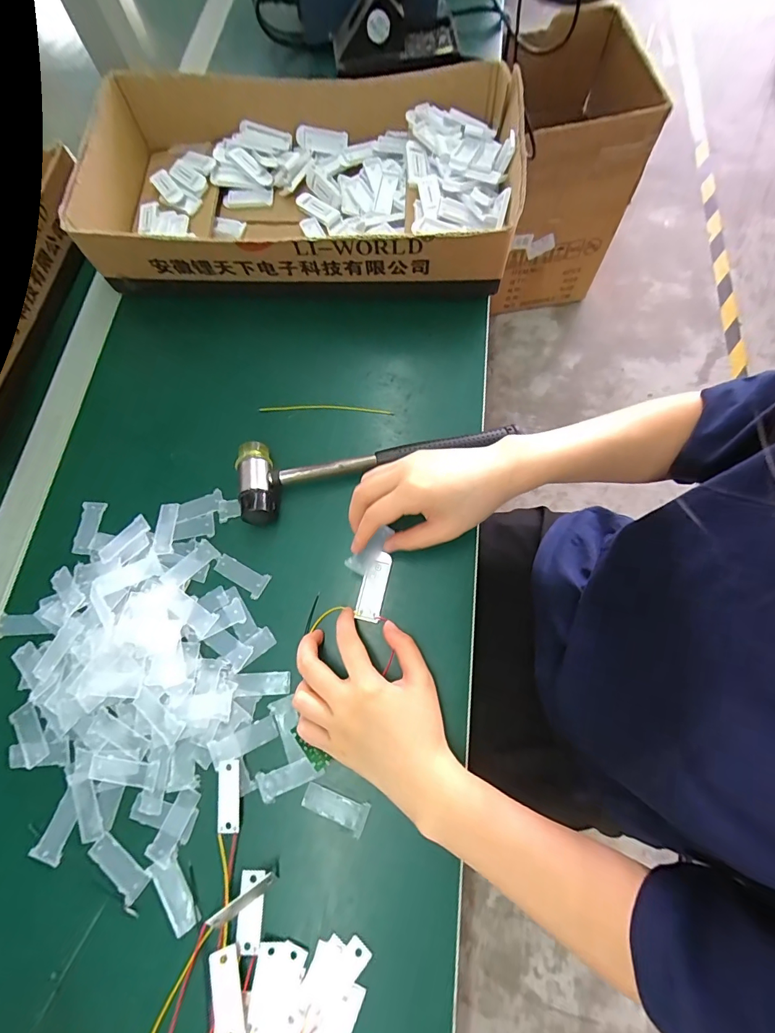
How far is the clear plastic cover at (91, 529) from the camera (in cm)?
37.1
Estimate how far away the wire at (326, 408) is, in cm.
39.8
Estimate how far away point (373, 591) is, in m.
0.34
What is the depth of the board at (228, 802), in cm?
30.2
